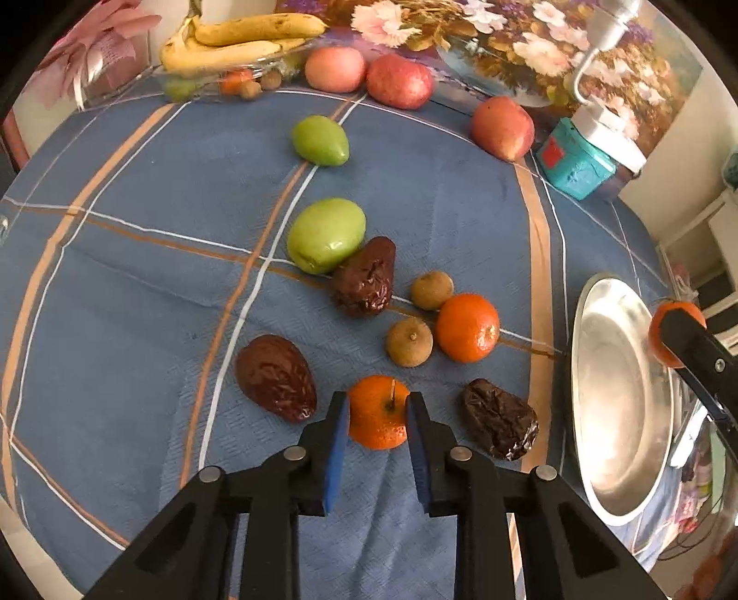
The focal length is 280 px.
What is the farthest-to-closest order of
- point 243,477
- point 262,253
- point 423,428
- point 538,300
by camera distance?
point 538,300 > point 262,253 > point 423,428 > point 243,477

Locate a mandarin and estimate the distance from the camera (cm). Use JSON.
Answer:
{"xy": [378, 411], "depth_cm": 12.0}

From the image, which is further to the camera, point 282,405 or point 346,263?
point 346,263

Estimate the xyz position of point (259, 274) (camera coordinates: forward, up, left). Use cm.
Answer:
(16.0, 3.0, 6.9)

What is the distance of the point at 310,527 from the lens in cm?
12.0

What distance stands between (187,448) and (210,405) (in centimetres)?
2.9

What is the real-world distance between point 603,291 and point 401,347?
217 mm

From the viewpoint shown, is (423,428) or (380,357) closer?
(423,428)

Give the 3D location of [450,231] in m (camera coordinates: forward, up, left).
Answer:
(0.201, 0.070, -0.058)

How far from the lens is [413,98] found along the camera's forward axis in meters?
0.239

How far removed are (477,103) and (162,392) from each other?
451 millimetres

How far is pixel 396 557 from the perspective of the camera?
122 mm

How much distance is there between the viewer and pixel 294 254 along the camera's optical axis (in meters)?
0.150

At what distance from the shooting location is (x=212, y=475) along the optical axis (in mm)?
61

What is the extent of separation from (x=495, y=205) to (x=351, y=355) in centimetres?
18.6

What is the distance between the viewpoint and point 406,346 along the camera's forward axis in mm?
146

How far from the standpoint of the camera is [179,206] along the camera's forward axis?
16.2 centimetres

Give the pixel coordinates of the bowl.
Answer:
(582, 322)

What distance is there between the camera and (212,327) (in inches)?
5.64
